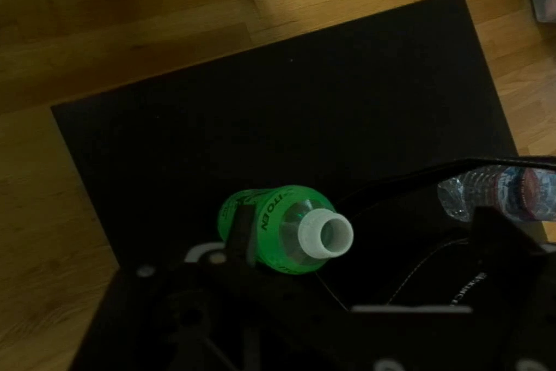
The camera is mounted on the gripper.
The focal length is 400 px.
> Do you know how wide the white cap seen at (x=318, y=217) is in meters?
0.034
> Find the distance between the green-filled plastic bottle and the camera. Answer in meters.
0.247
